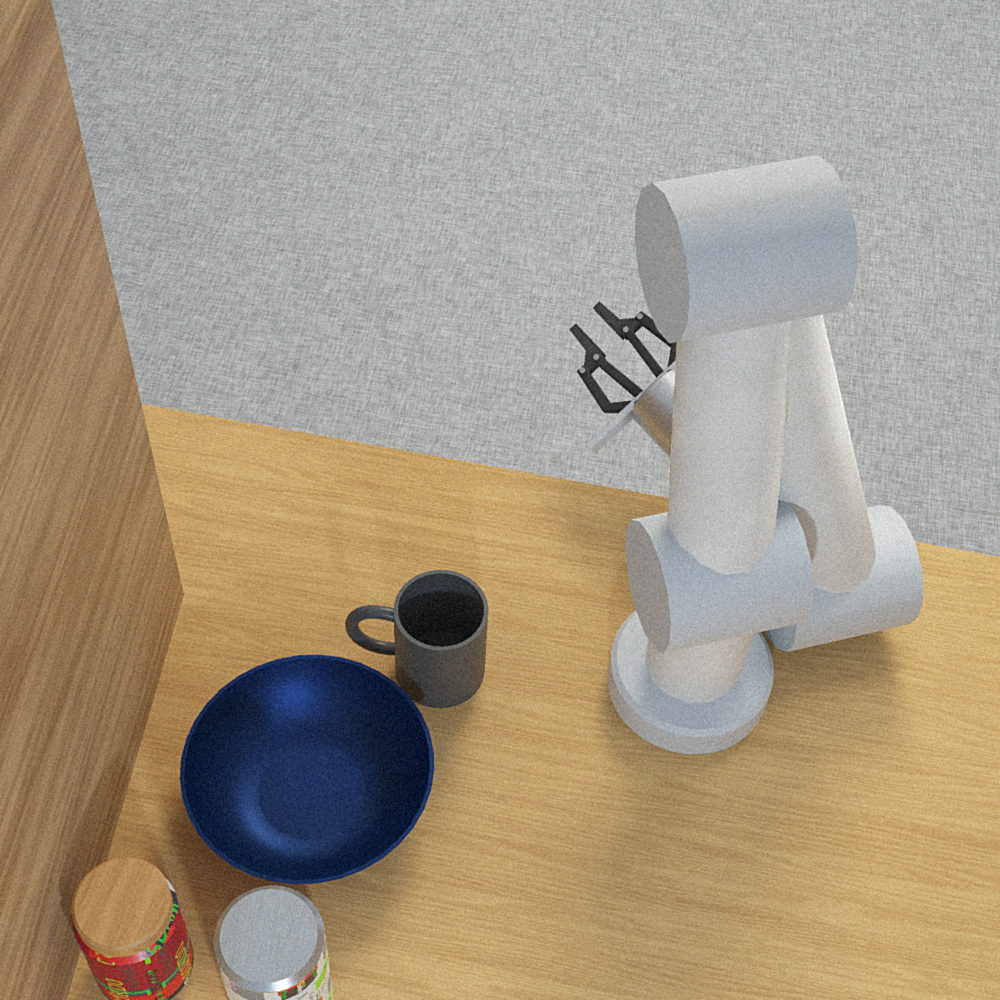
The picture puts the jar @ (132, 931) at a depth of 0.983 metres.
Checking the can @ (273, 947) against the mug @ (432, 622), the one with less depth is the can.
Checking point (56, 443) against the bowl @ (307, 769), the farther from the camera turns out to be the bowl @ (307, 769).
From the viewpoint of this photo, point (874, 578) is 1.170 metres away.
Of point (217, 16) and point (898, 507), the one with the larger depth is point (217, 16).
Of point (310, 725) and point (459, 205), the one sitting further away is point (459, 205).
